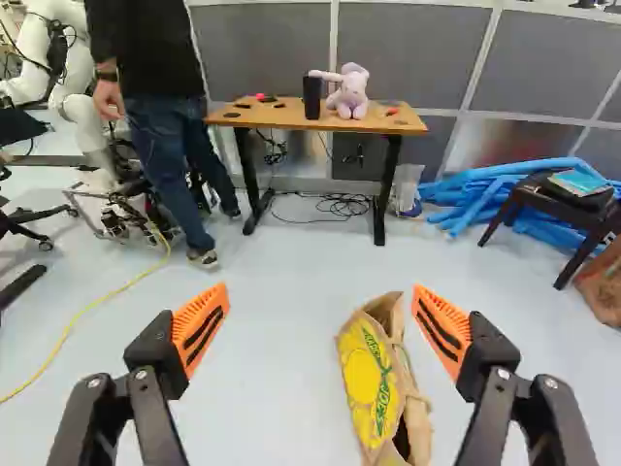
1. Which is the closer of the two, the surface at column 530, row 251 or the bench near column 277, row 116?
bench near column 277, row 116
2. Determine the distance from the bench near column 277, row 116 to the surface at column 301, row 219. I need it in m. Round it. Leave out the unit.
0.7
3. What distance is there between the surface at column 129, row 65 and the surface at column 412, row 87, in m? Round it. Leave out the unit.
1.3
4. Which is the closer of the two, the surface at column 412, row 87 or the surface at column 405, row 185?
surface at column 412, row 87
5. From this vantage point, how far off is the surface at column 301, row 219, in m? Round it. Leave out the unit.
1.7
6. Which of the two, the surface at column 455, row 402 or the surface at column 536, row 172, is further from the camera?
surface at column 536, row 172
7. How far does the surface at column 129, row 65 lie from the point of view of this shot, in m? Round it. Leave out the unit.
0.8
